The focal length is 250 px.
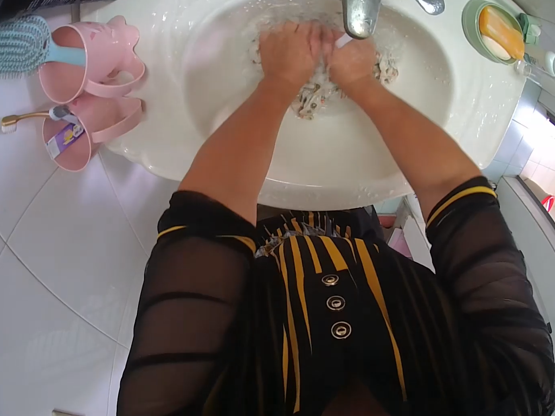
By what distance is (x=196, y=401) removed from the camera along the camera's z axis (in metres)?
0.114

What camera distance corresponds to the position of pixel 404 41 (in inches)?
11.61

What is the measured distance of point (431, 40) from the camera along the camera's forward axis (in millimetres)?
241

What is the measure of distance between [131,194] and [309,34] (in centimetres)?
46.9

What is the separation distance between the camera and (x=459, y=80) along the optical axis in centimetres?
26.6

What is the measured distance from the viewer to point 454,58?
0.244m

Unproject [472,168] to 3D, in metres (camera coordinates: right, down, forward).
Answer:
(0.206, -0.042, 0.199)

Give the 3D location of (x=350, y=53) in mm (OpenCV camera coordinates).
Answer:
(103, -224, 294)

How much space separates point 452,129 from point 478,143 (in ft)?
0.275

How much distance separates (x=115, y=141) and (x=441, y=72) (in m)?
0.533

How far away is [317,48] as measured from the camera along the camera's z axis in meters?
0.303

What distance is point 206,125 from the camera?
0.346m

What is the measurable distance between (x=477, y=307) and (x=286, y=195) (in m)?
0.321

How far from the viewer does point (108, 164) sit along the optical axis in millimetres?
391

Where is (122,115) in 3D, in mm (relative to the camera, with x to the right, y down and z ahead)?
(-221, -129, 279)

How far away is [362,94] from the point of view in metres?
0.312
